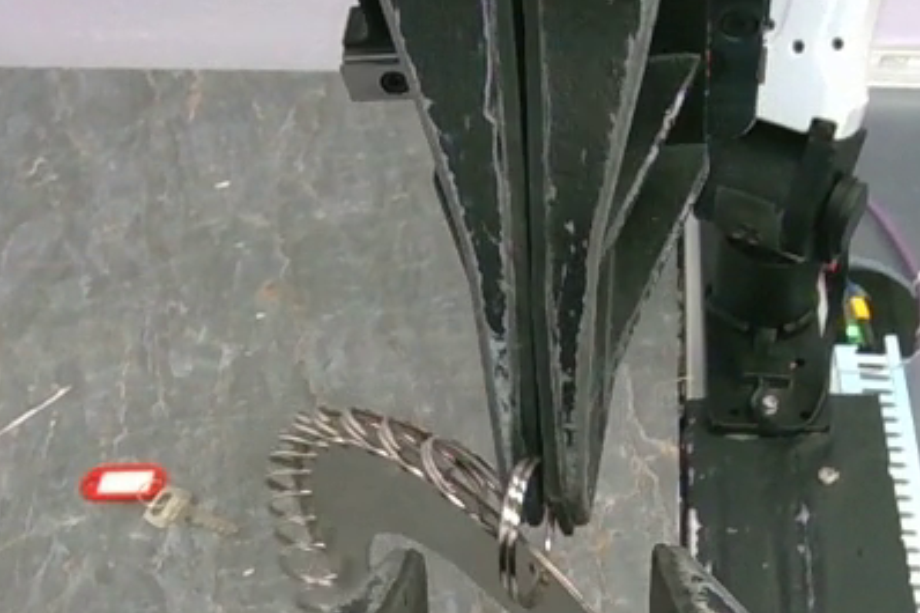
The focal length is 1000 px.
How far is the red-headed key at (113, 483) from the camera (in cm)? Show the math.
Physical size ~ 4.9 cm
Opposite edges: (82, 483), (167, 483)
Size in pixels = 167 - 82 = 85 px
Depth = focal length * physical size / size in pixels = 1000 * 4.9 / 85 = 57.6 cm
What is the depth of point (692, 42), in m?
0.162
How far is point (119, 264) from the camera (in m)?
0.668
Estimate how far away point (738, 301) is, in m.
0.583
